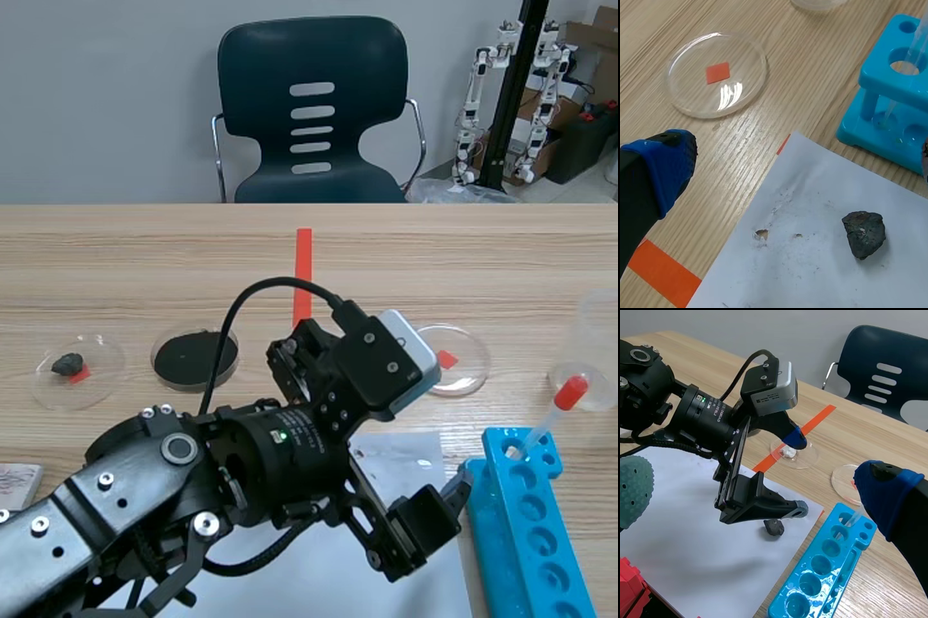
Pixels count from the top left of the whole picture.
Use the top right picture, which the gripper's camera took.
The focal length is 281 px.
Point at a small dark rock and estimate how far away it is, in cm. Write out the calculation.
Position in the image: (864, 233)
Endpoints: (859, 211), (872, 253)
Size in the image = √((872 − 859)² + (253 − 211)²) = 44 px
Physical size ≈ 2.6 cm
Depth = focal length × physical size ÷ size in the image = 281 × 2.6 ÷ 44 = 16.6 cm
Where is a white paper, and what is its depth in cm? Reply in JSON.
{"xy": [839, 271], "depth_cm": 16.6}
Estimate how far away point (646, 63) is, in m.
0.27
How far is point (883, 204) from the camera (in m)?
0.18
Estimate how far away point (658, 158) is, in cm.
8.6
